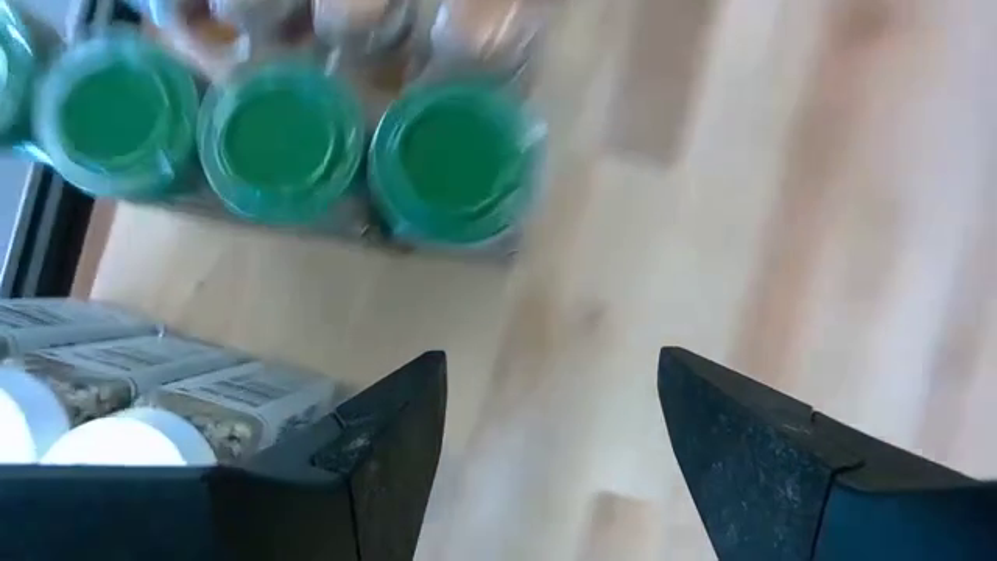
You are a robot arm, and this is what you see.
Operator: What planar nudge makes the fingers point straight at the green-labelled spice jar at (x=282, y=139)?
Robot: Left 6.5 centimeters and up 4.7 centimeters.
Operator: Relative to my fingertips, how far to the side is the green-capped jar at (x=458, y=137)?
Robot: Left 2.1 centimeters.
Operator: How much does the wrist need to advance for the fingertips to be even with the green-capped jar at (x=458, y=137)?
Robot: 3.3 centimeters.
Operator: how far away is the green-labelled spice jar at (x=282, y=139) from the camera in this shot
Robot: 12.5 centimeters.
